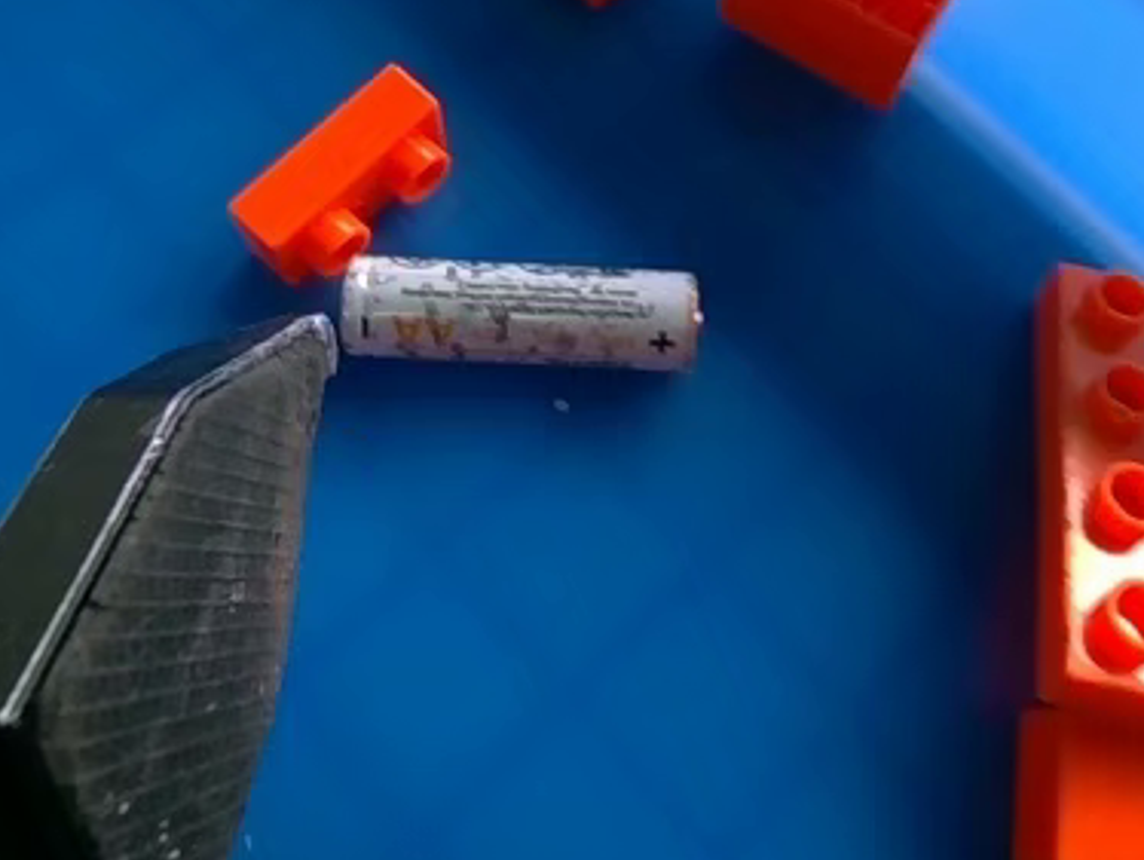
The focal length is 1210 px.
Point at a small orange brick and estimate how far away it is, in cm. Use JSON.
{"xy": [338, 175], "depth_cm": 15.9}
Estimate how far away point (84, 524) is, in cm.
6.4
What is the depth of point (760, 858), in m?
0.141
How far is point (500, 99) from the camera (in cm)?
18.1
